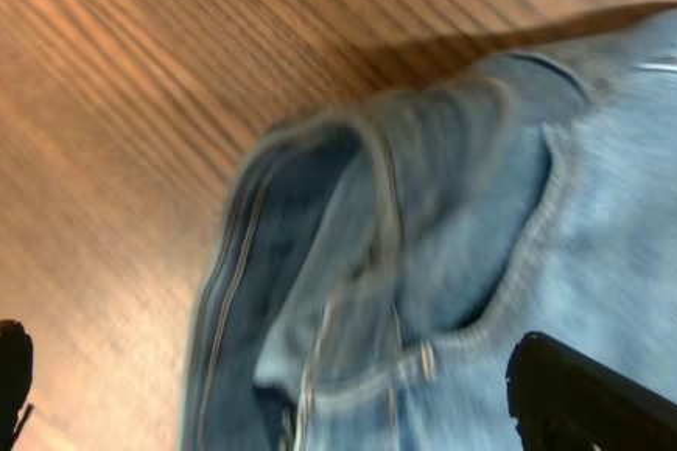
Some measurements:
- Tell me whether the jaws would still fall short of the denim once pushed 4 cm along their axis. (yes/no)
- Yes.
- Horizontal alignment with the denim requires moving which way, left or right?
- Right.
